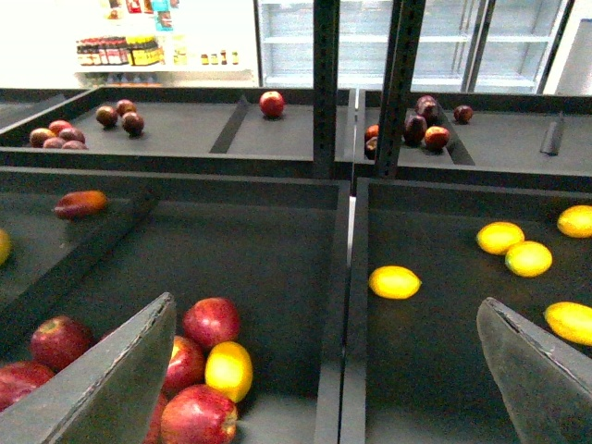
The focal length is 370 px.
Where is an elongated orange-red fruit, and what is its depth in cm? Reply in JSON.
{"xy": [81, 204], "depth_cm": 86.3}
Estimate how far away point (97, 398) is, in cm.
6.6
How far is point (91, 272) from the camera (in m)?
0.731
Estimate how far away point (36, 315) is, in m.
0.624
